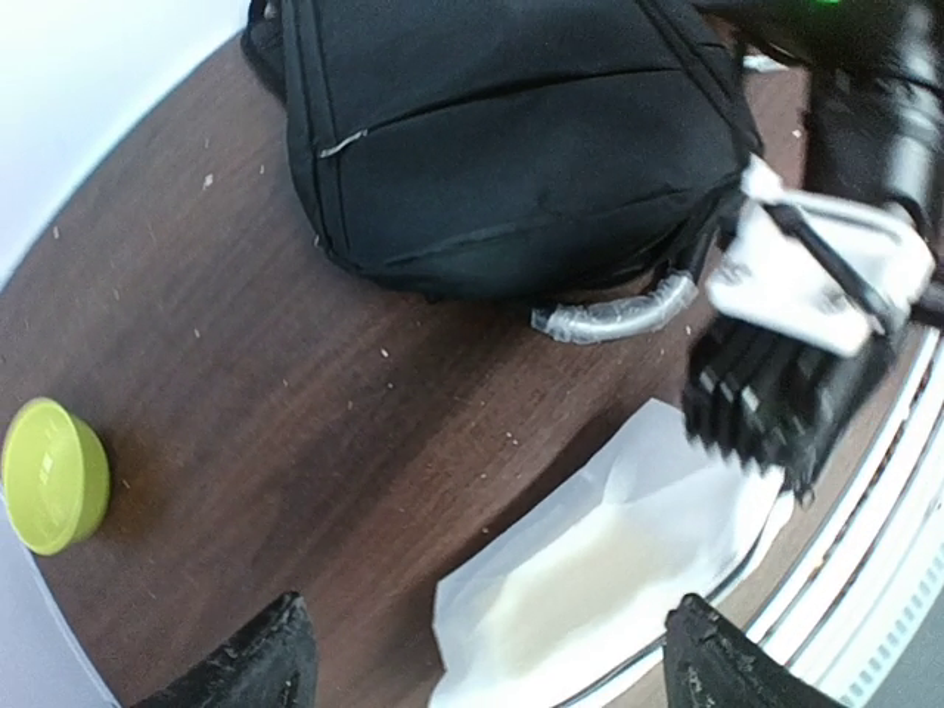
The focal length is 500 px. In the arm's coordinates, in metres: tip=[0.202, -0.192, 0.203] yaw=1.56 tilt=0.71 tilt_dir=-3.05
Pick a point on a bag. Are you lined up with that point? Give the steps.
Bag: at (490, 148)
Where the gripper would land if lowered vertically: (514, 559)
Error right in the image ≈ -0.011 m
Error up in the image ≈ 0.230 m
Image right, in the arm's axes = (cos(yaw), sin(yaw)) = (cos(1.56), sin(1.56)) = (0.011, 1.000)
Image up, in the arm's axes = (-sin(yaw), cos(yaw)) = (-1.000, 0.011)
Move = error right × image right + error up × image up = -0.011 × (0.011, 1.000) + 0.230 × (-1.000, 0.011) = (-0.230, -0.008) m
New position = tip + move = (0.202, -0.192) + (-0.230, -0.008) = (-0.028, -0.200) m
Length of the move = √((-0.230)² + (-0.008)²) = 0.230 m
Lined up (within 0.02 m)? 0.230 ≥ 0.02, so no
